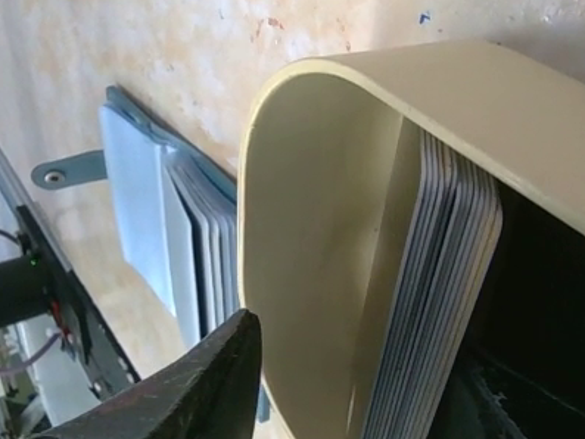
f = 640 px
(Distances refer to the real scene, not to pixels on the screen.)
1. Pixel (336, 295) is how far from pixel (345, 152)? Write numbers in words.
Four centimetres.
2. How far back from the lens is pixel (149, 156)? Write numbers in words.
Thirty centimetres.
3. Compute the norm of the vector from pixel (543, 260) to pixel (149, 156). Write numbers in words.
Twenty-one centimetres.
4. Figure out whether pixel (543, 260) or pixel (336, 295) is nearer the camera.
Pixel (543, 260).
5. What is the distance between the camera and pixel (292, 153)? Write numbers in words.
Fourteen centimetres.
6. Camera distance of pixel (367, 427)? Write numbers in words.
Thirteen centimetres.
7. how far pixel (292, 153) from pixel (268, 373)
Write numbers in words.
Six centimetres.
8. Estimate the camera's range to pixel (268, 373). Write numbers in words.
Sixteen centimetres.
